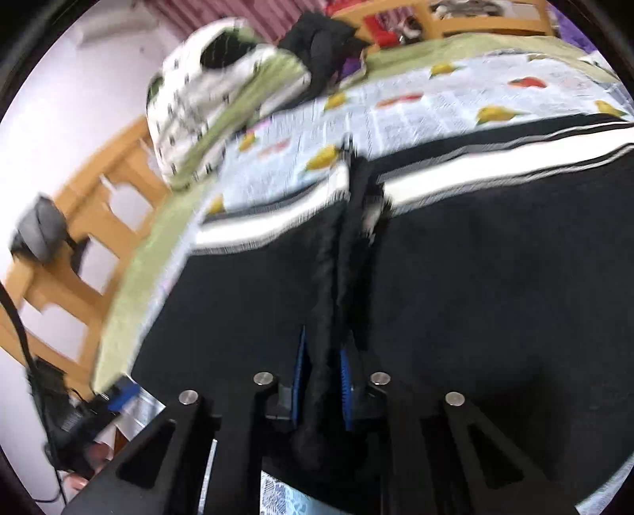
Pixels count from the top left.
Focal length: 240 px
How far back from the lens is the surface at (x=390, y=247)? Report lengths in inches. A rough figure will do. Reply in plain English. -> From the viewpoint of this photo, the surface at (x=390, y=247) is 7 in away.
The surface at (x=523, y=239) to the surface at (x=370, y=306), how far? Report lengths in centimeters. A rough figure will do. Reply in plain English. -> distance from the surface at (x=523, y=239) to the surface at (x=370, y=306) is roughly 11 cm
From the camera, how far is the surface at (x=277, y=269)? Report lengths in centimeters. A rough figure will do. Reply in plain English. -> Along the camera's viewing axis, the surface at (x=277, y=269) is 20 cm out.
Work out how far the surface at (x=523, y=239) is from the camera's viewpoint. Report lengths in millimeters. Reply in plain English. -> The surface at (x=523, y=239) lies at roughly 115 mm from the camera.
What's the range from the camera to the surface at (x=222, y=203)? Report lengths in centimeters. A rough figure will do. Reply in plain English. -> The depth of the surface at (x=222, y=203) is 42 cm.
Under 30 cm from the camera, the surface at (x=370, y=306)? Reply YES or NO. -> YES
